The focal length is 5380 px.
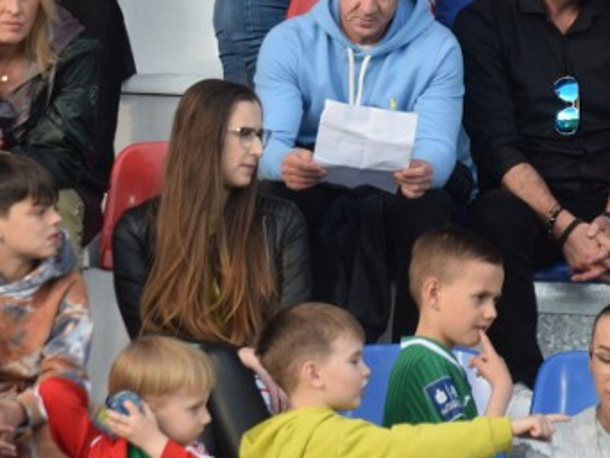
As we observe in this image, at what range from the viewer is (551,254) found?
14.8 metres

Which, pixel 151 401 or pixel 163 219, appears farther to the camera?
pixel 163 219

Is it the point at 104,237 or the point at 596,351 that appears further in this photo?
the point at 104,237

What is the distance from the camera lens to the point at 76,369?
12.6m

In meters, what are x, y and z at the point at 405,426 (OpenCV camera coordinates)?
(0.20, 0.40, 10.83)

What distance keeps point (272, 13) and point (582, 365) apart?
2.54m

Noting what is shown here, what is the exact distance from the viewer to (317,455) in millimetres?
10974

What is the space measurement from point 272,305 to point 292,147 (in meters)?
1.41

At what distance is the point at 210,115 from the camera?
43.6 ft

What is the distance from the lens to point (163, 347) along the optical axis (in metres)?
11.2

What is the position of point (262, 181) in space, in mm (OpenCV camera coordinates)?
(-115, -127, 14430)

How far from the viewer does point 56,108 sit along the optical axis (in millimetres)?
14314

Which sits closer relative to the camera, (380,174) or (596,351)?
(596,351)

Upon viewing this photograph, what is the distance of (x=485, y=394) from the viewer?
13279 millimetres

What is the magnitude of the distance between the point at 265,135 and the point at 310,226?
1.00ft

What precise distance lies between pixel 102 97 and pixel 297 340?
3.86m

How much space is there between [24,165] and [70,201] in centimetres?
126

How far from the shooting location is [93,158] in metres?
14.8

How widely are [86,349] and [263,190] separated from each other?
5.45ft

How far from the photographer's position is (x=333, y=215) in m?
14.2

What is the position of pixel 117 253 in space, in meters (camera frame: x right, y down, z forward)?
(-0.47, 0.06, 13.40)
